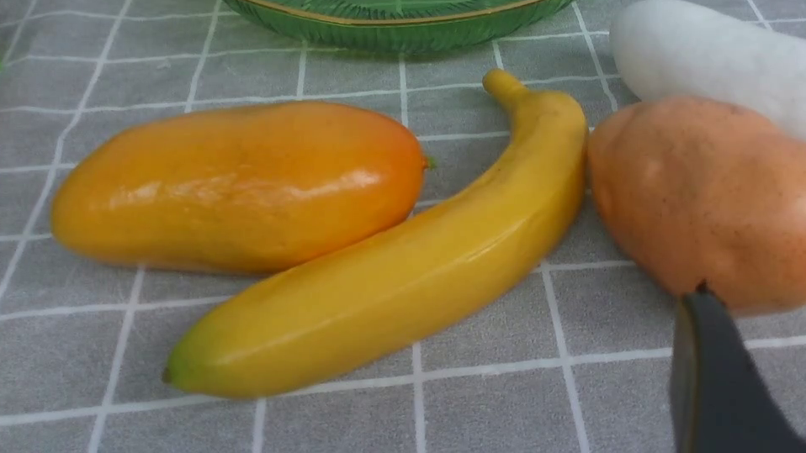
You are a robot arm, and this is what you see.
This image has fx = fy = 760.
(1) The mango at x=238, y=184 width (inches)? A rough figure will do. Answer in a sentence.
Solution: The breadth of the mango at x=238, y=184 is about 2 in.
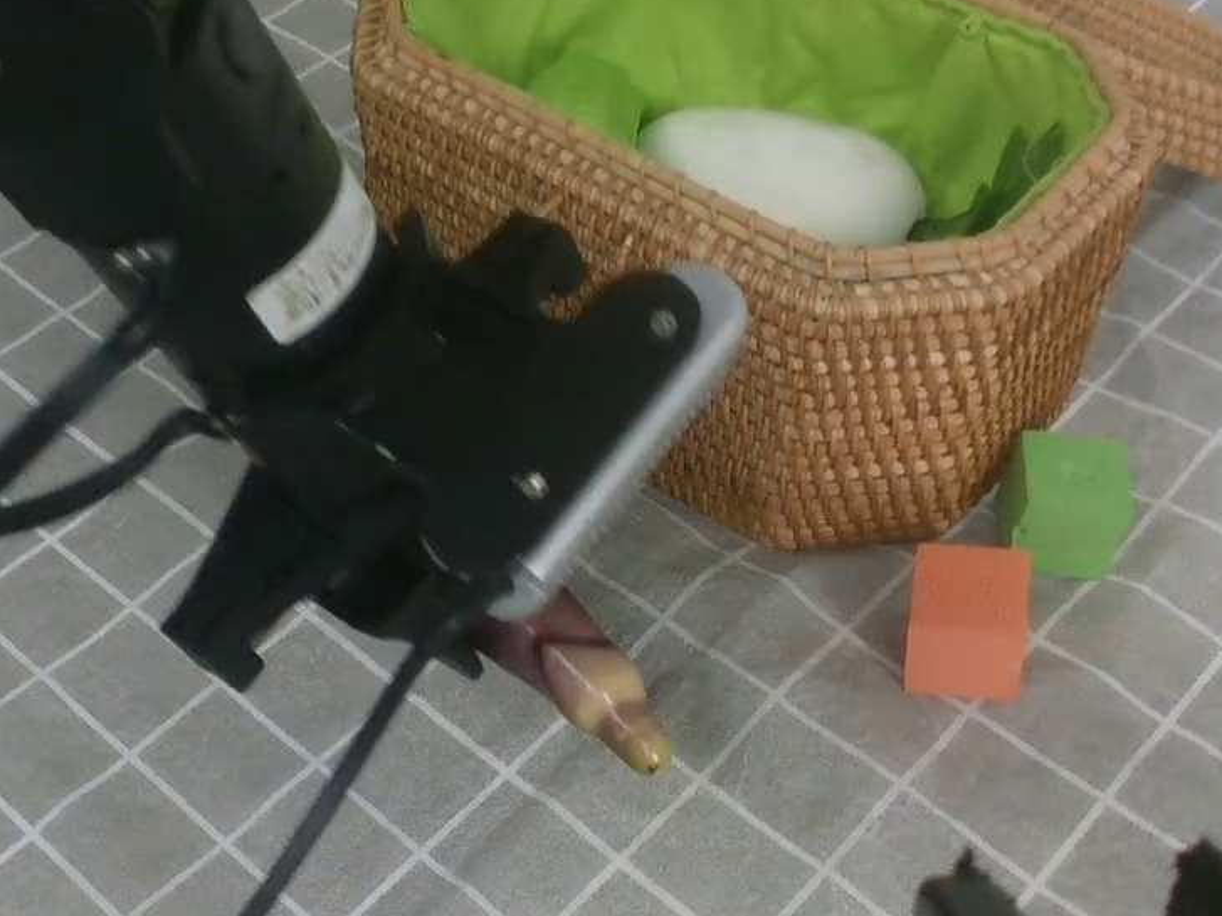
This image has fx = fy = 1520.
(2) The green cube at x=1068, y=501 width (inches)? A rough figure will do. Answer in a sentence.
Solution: The breadth of the green cube at x=1068, y=501 is about 2 in.
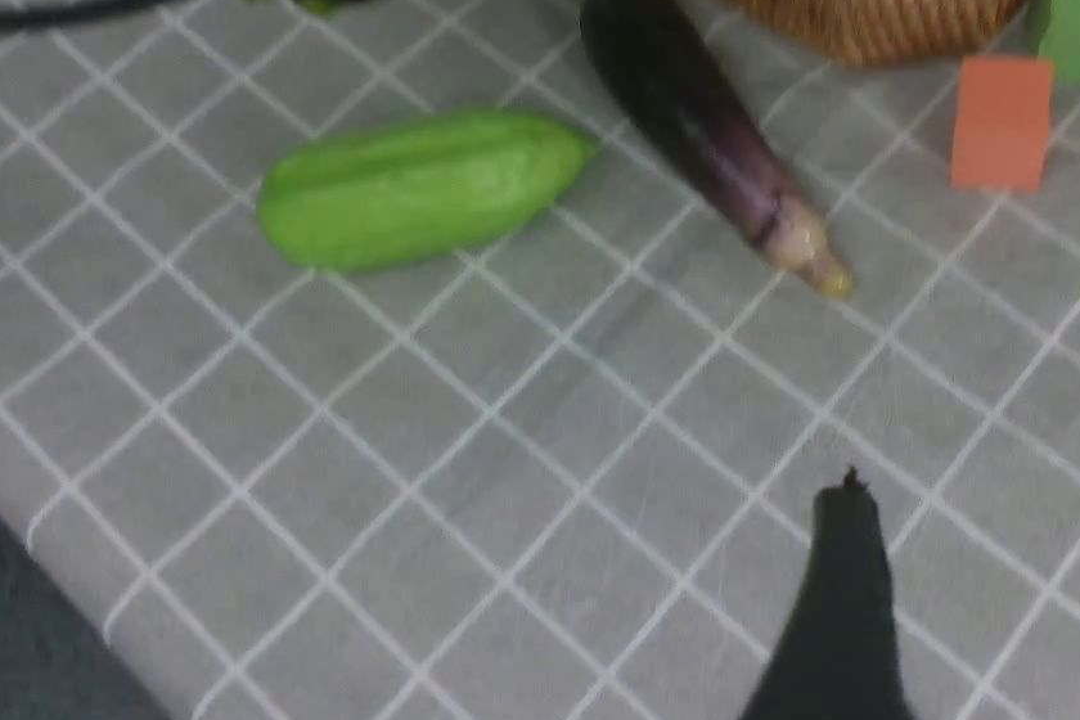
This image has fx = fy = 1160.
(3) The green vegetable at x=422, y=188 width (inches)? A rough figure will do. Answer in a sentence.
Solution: The breadth of the green vegetable at x=422, y=188 is about 2 in.
